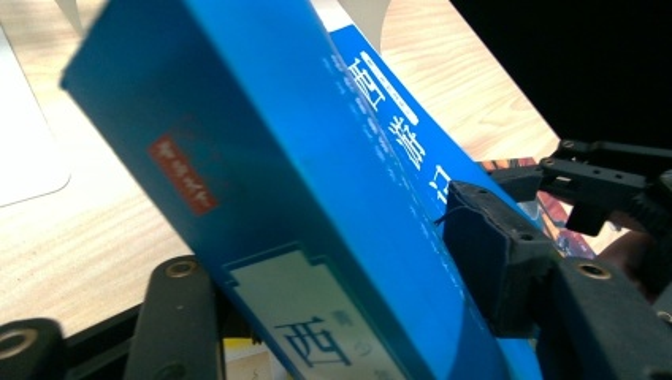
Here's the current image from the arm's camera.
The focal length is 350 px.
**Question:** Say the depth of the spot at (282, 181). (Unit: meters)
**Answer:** 0.062 m

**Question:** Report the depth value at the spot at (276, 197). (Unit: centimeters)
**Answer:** 6.3 cm

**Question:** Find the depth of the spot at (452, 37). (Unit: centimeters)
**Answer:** 46.0 cm

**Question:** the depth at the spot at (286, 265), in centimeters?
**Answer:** 7.2 cm

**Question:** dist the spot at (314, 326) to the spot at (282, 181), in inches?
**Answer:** 1.4 in

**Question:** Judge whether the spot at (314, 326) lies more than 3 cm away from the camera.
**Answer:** yes

